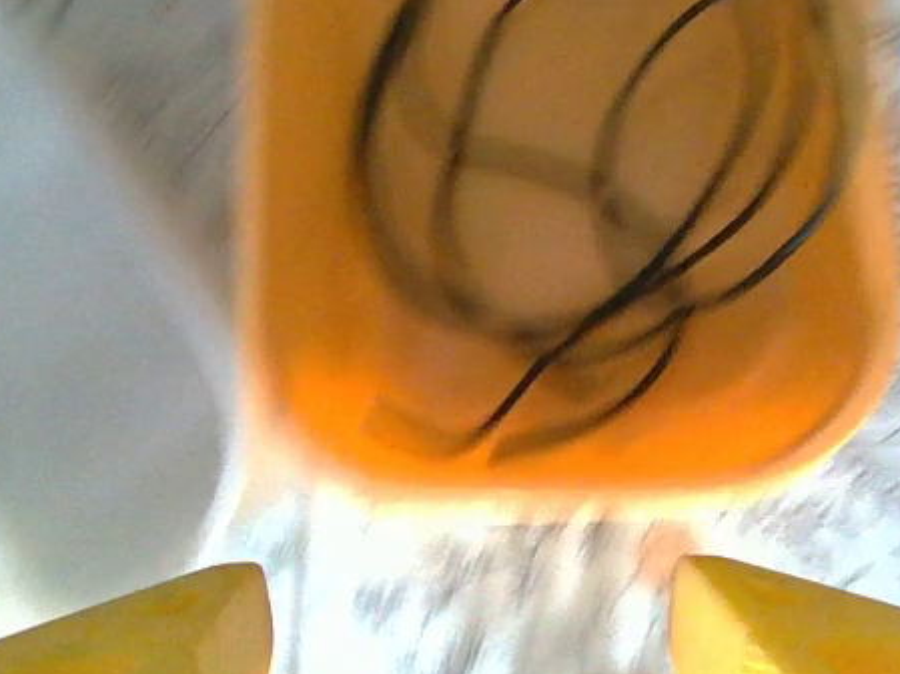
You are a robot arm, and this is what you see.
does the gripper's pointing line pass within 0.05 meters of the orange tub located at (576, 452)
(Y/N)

N

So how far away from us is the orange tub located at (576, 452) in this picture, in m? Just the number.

0.24

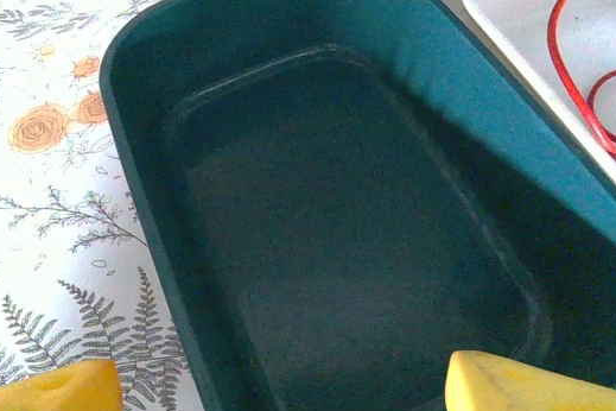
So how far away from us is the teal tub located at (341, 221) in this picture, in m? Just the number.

0.24

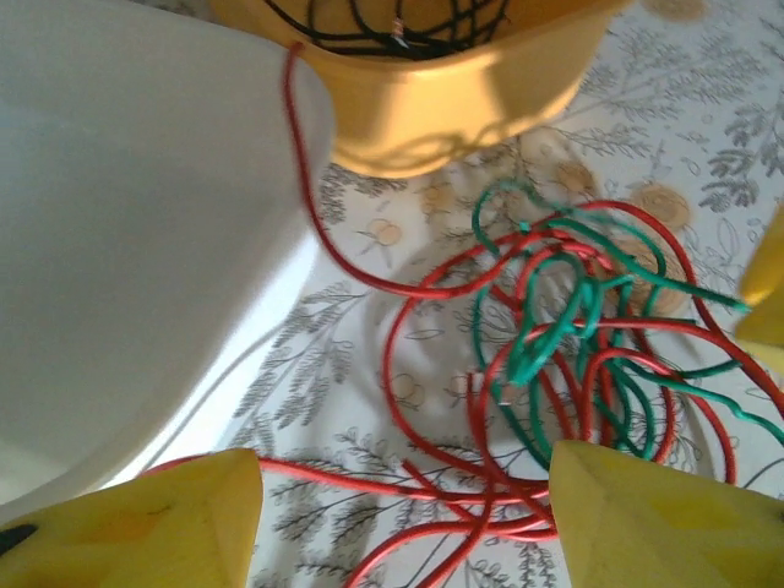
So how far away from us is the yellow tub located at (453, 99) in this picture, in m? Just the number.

0.17

